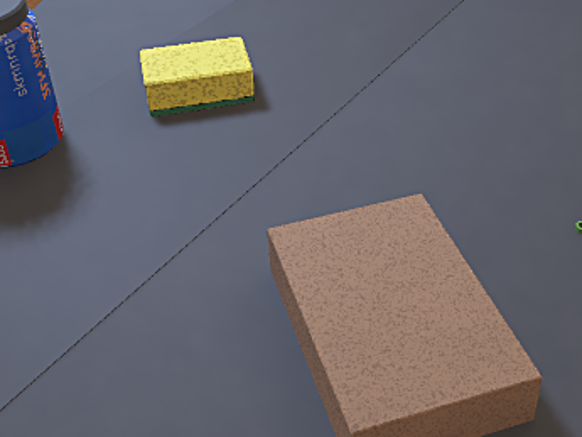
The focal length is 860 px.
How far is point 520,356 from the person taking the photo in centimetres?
50.5

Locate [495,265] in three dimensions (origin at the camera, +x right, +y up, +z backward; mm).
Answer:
(149, -35, -622)

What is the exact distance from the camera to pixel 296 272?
1.865ft

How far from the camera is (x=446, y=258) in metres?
0.571

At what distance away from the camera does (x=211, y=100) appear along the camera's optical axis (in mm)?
788

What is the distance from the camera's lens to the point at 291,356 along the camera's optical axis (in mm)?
569

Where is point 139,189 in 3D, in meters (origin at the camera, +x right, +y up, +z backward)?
(-0.123, 0.024, -0.708)

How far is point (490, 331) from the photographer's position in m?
0.521

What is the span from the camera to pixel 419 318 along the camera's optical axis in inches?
20.97

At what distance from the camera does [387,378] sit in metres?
0.499

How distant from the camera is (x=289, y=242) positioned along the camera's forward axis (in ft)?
1.940

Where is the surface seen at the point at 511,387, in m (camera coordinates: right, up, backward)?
(0.127, -0.097, -0.491)
